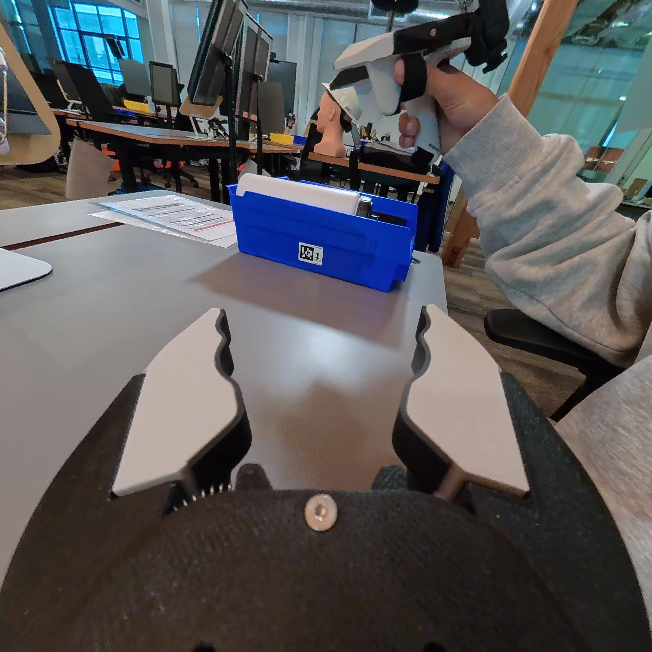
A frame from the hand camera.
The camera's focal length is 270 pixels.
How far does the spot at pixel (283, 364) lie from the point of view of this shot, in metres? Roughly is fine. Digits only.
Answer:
0.26
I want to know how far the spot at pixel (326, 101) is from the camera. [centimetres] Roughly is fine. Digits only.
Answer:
148
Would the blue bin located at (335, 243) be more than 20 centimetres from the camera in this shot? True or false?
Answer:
true
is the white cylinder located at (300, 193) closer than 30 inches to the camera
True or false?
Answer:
true
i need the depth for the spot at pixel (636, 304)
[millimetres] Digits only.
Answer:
288
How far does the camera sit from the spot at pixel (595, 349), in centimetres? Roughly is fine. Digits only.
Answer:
31
